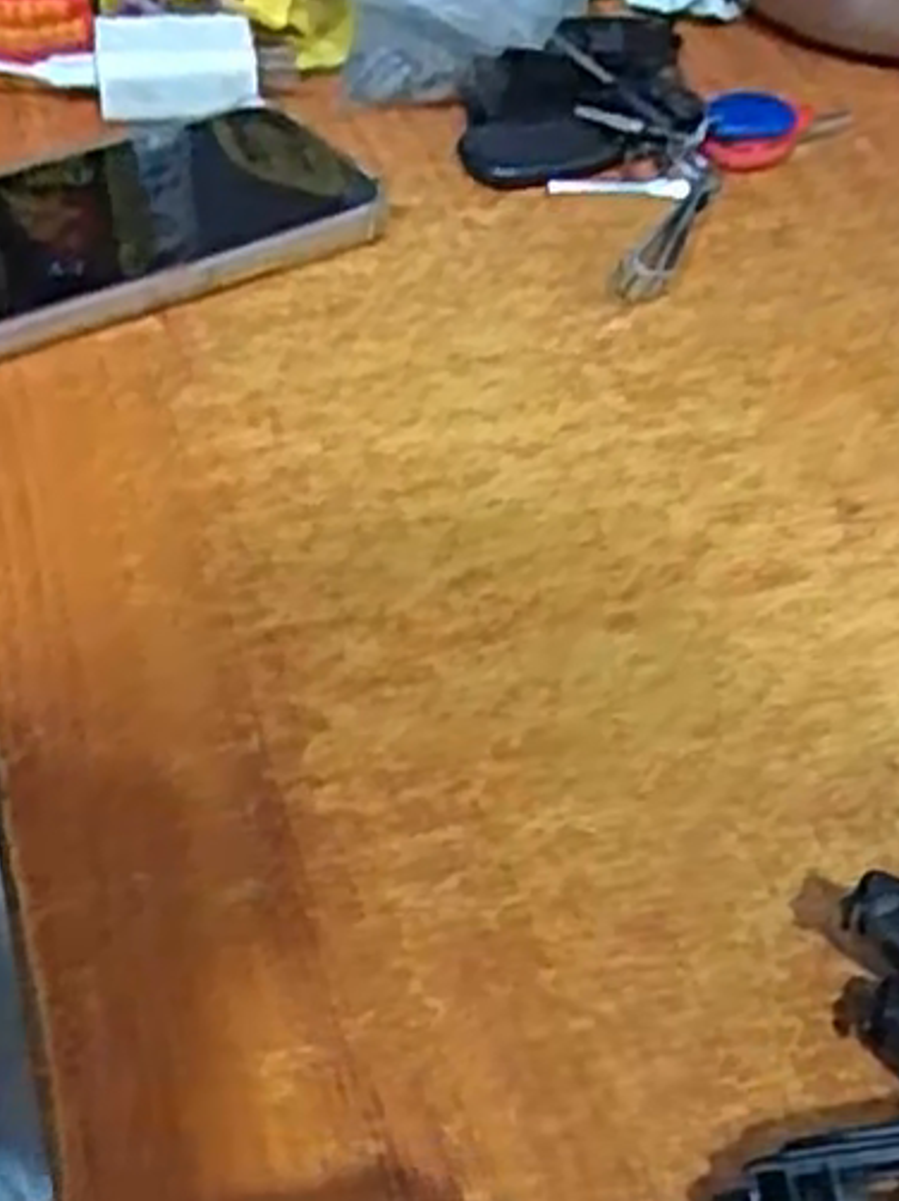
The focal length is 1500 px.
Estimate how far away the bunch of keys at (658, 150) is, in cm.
51.2
